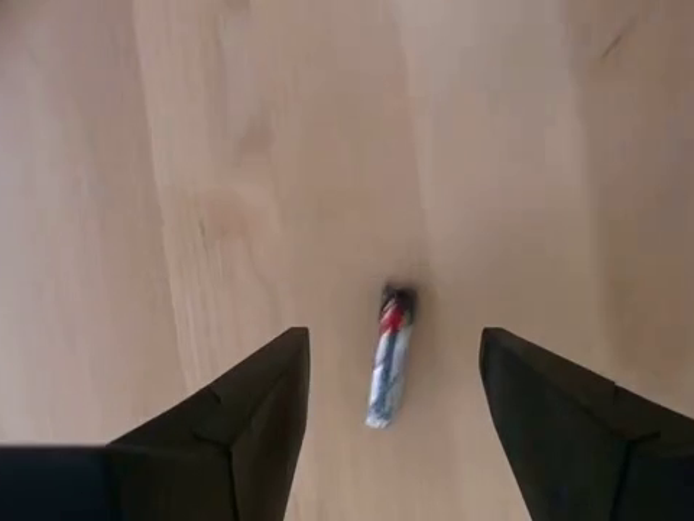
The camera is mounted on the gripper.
Please tell me the depth of point <440, 113> as seen from the camera. In meters, please.
0.136 m
Measure point <440, 113> to point <579, 207>, straight line. In meters, please.
0.047 m
what is distance of point <103, 225> to the camera
In meters, please.
0.178 m
in the picture how much farther away point <132, 81> is than point <579, 207>
In meters, please.
0.046 m
Which is the far one, point <516, 458> or point <568, 90>?
point <568, 90>
